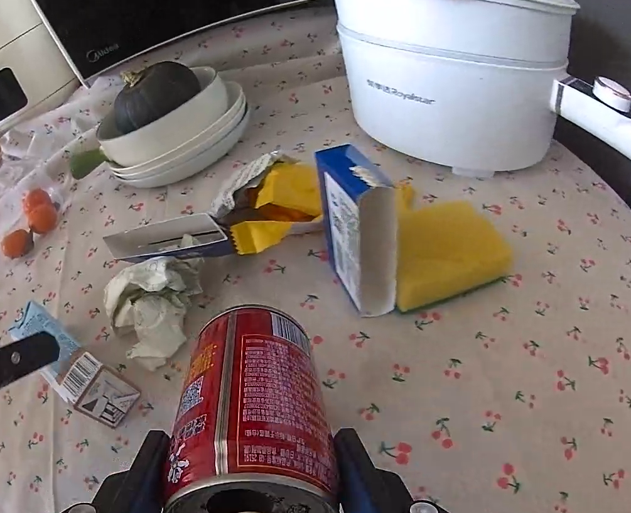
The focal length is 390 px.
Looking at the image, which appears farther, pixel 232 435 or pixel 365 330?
pixel 365 330

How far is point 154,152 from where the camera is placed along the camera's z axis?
35.2 centimetres

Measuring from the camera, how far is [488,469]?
16.9cm

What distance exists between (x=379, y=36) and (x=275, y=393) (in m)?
0.288

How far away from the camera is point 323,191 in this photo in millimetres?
230

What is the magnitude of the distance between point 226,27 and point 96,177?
25.8 cm

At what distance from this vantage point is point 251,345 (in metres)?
0.123

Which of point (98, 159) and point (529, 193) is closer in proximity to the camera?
point (529, 193)

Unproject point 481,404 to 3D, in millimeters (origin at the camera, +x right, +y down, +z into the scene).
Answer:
(98, 78, 196)

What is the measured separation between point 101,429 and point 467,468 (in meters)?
0.241

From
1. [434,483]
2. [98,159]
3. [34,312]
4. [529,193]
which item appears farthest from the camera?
[98,159]

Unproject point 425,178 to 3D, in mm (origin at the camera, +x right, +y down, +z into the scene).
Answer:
(100, -73, 339)

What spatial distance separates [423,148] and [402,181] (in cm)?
3.7

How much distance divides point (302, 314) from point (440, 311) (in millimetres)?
91

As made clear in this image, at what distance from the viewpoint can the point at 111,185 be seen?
0.415 m

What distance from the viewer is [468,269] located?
0.757 feet

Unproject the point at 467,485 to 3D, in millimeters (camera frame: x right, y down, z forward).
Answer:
(85, 113, 166)

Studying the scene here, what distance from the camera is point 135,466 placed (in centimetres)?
8.0

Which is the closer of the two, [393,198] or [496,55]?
[393,198]

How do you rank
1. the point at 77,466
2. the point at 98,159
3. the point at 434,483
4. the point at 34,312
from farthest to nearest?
the point at 98,159, the point at 34,312, the point at 77,466, the point at 434,483

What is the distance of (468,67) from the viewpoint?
9.99 inches

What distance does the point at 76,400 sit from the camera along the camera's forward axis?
0.617 feet

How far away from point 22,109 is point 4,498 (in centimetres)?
51.8
